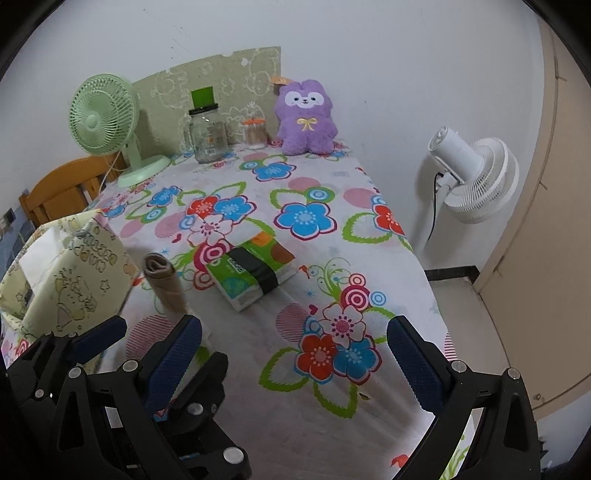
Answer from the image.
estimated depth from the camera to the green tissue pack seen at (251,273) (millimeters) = 196
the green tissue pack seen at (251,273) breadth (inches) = 3
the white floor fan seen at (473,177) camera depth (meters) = 0.44
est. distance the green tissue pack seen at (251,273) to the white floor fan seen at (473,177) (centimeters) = 61
